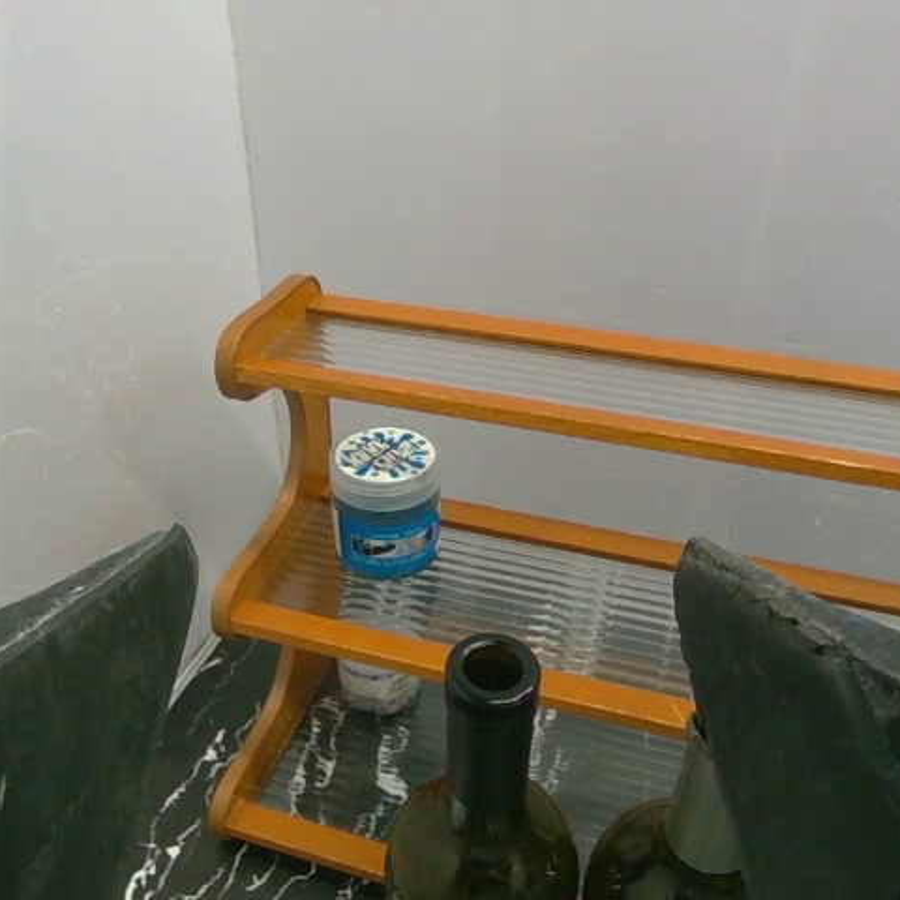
[request] What is the forward (approach-axis) distance from the jaw tips to the blue-labelled jar? Tell me briefly.
[reply] 199 mm more.
[request] Find the left/right offset of the blue-labelled jar relative to the tips of the gripper. Answer in a sentence.
[reply] It comes to 31 mm left.
[request] By how much, and which way, is the dark bottle located at x=480, y=833 off to the side of the gripper? Tell me briefly.
[reply] Estimate: 16 mm right.
